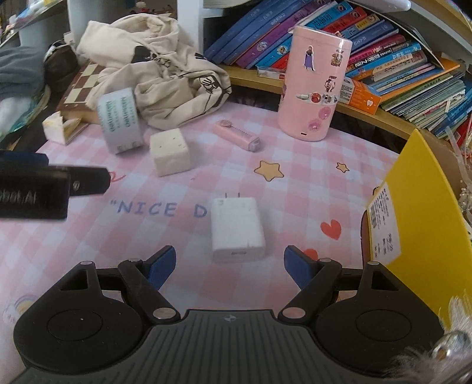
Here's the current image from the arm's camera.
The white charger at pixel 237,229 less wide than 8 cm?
Yes
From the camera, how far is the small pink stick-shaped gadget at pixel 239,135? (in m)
The range from the camera to the small pink stick-shaped gadget at pixel 239,135 is 0.283 m.
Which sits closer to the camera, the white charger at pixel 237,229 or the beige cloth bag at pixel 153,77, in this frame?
Out of the white charger at pixel 237,229 and the beige cloth bag at pixel 153,77, closest to the camera is the white charger.
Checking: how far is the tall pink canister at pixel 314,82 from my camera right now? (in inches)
Measured from the camera, the tall pink canister at pixel 314,82 is 9.5 in away.
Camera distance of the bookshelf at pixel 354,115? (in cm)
In this image, the depth of the bookshelf at pixel 354,115 is roughly 33.3 cm.
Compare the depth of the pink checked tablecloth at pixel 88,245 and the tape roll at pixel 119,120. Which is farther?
Between the pink checked tablecloth at pixel 88,245 and the tape roll at pixel 119,120, the one lying at greater depth is the tape roll.
